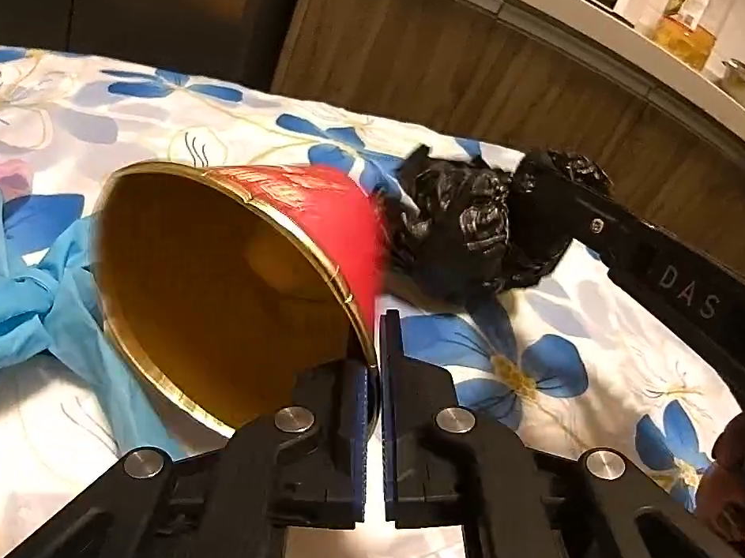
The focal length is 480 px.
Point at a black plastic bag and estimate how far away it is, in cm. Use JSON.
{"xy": [470, 238], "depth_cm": 17.9}
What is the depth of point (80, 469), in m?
0.10
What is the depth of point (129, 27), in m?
0.69
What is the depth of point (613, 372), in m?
0.22
